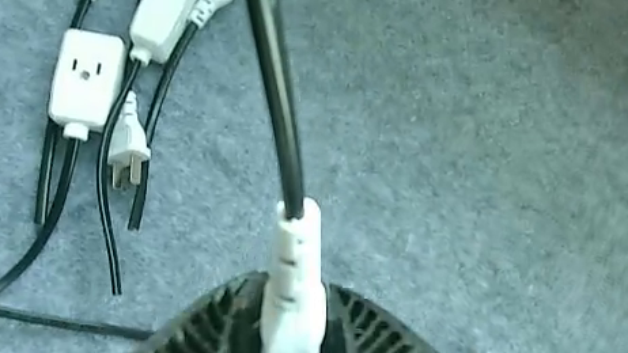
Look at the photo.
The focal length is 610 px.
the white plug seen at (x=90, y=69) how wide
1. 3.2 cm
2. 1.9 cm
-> 1
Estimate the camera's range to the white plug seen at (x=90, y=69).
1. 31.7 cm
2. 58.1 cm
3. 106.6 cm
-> 1
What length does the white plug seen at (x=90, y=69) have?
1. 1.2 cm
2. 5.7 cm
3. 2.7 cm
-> 2
